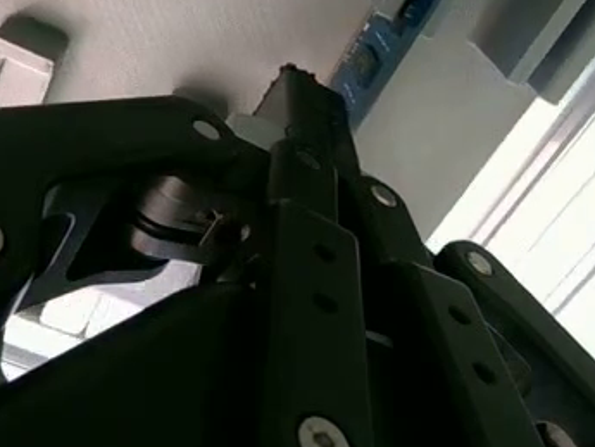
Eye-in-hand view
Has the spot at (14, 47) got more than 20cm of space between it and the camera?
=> No
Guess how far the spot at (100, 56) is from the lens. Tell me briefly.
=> Maybe 17.6cm.
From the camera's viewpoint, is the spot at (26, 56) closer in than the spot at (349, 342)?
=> No
